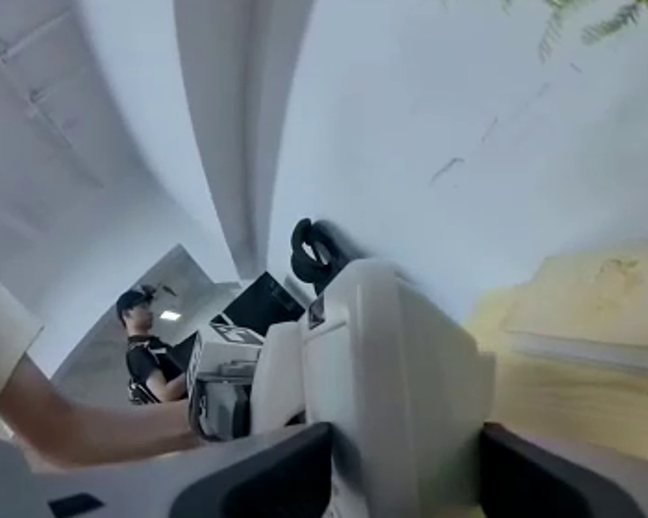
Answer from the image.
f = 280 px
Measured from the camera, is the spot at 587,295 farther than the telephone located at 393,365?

Yes

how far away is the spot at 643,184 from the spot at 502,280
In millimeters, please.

roughly 310 millimeters

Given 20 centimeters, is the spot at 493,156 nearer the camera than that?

No

